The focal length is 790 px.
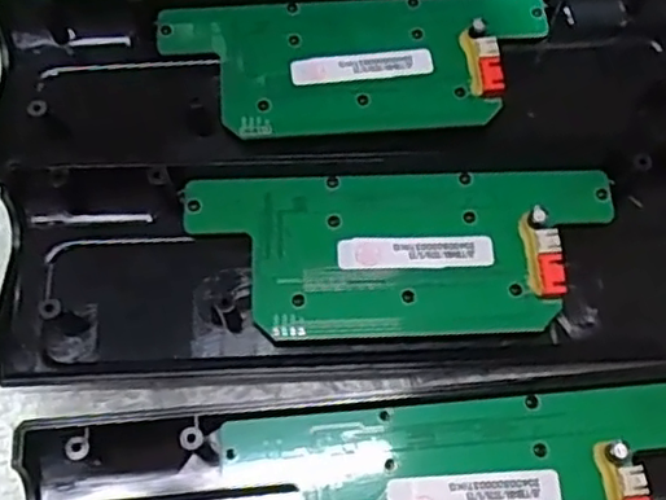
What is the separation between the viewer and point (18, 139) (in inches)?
10.45

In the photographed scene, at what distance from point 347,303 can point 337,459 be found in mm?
47

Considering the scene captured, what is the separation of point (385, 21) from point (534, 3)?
2.15 inches

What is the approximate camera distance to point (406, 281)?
24.6cm

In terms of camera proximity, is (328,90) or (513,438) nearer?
(513,438)

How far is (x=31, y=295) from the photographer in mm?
248

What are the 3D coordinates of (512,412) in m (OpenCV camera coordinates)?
(0.053, 0.048, 0.231)

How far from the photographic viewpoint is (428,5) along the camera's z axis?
286mm

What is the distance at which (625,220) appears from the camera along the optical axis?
0.262 m

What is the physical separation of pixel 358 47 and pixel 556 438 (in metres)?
0.148

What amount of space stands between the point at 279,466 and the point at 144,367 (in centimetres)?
5.3

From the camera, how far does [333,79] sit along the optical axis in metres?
0.273

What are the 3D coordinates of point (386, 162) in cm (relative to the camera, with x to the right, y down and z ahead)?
(1.8, -2.9, 26.2)

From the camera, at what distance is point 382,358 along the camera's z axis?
24.4 cm

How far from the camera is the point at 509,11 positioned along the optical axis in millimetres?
281

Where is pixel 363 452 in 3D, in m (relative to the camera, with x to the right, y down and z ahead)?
(0.009, 0.058, 0.227)

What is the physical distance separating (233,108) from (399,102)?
0.186ft

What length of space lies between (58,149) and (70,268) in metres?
0.043

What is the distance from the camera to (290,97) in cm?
27.1

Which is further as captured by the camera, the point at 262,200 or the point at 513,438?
the point at 262,200
